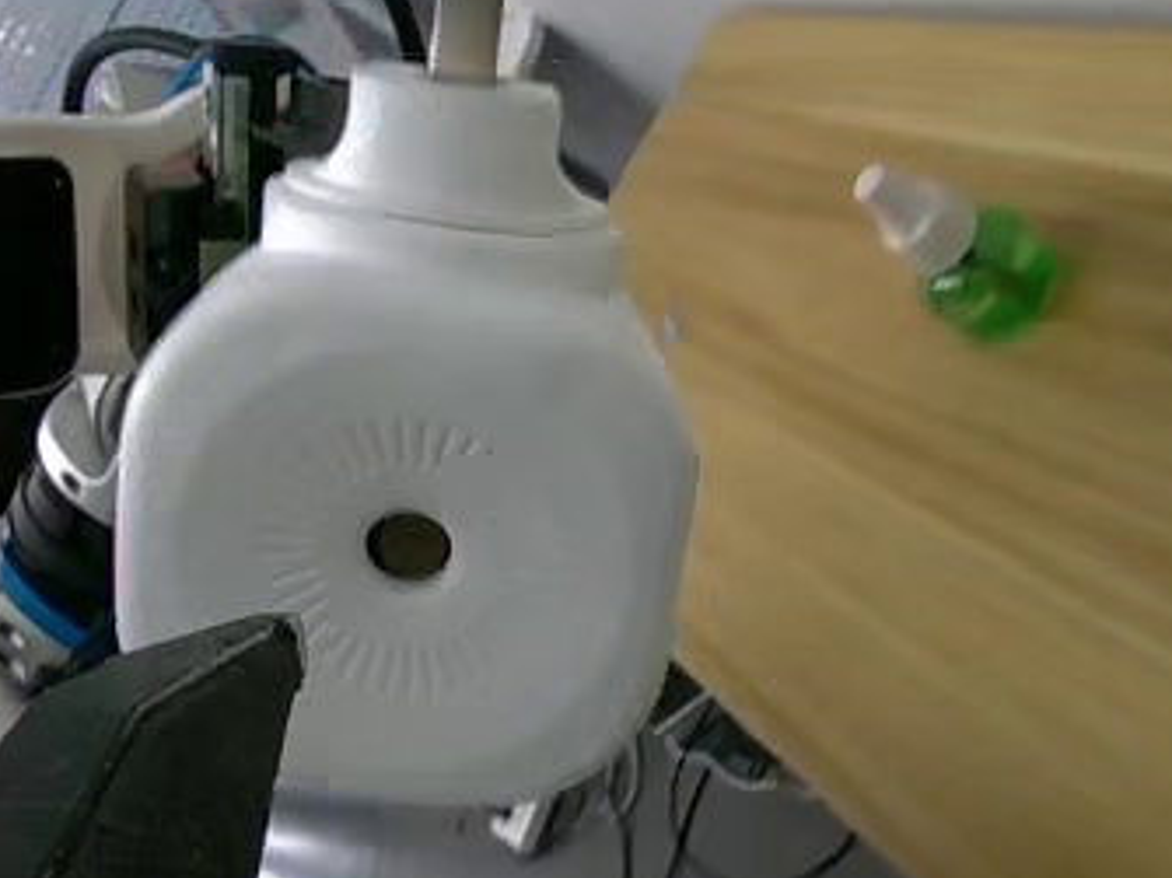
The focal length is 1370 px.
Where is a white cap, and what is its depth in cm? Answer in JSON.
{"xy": [925, 222], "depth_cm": 45.5}
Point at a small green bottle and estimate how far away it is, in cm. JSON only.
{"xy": [988, 267], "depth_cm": 47.1}
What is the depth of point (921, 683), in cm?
48.9
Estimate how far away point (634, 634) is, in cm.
15.7
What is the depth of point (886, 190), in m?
0.454
